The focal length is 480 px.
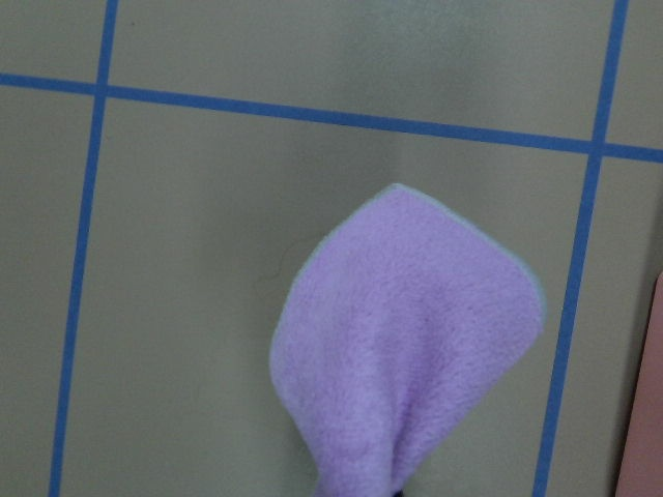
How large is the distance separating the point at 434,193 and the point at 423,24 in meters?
0.132

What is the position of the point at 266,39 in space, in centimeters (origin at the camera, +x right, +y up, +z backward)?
(-5.3, 16.7, -38.7)

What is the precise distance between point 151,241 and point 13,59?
0.200 meters

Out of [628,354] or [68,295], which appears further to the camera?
[68,295]

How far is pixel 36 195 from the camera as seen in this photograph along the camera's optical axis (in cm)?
41.3

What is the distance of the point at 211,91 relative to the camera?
394 mm

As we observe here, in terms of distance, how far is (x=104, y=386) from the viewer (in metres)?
0.412

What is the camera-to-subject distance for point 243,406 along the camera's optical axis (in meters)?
0.400

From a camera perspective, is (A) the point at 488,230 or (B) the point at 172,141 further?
(B) the point at 172,141

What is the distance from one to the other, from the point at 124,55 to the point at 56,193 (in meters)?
0.131

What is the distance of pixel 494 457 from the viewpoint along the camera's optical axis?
0.378m

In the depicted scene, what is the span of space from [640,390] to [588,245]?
0.113m

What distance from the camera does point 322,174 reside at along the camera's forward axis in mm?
386

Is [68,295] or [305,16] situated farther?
[68,295]

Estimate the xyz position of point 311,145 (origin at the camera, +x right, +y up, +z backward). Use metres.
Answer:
(-0.017, 0.082, -0.386)

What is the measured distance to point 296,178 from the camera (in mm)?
389

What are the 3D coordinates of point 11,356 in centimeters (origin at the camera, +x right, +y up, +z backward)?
(-28.3, -9.7, -42.1)

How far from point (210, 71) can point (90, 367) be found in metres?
0.271

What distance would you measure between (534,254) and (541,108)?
112mm

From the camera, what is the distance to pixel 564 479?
37.3cm

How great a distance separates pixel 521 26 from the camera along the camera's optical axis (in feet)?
1.196
